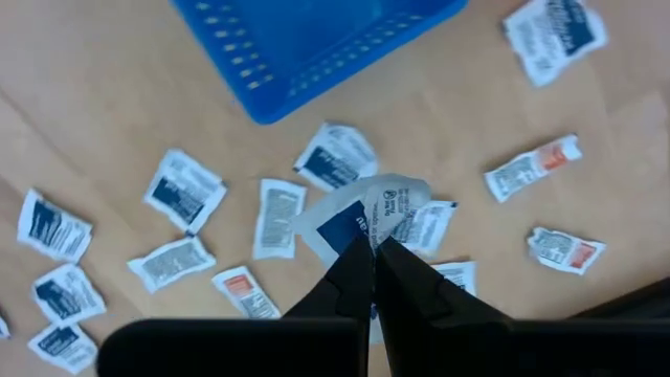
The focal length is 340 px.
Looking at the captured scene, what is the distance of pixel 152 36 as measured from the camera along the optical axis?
202 millimetres

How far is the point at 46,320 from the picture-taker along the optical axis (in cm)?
28.3

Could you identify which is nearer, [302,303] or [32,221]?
[302,303]

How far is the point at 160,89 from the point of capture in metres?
0.213

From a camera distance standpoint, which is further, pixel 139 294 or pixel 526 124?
pixel 139 294

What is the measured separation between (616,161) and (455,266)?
13.3cm

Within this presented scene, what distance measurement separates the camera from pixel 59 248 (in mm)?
254

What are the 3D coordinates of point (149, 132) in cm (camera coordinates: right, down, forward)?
(-12.5, -3.8, 22.4)

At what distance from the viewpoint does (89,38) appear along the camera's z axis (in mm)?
201

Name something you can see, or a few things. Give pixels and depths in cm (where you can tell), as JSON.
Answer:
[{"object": "blue bin", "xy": [313, 42], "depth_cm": 20.1}, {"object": "white sachet", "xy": [360, 214]}]

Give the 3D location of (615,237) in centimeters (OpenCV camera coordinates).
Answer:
(21.4, 3.6, 25.9)

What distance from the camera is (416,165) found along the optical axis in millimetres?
235

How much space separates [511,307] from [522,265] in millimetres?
43

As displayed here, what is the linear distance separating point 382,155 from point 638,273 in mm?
235

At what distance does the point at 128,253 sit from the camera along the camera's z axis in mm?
260

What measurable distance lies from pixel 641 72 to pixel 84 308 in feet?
1.448

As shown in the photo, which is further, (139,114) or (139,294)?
(139,294)

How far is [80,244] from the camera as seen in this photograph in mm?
254
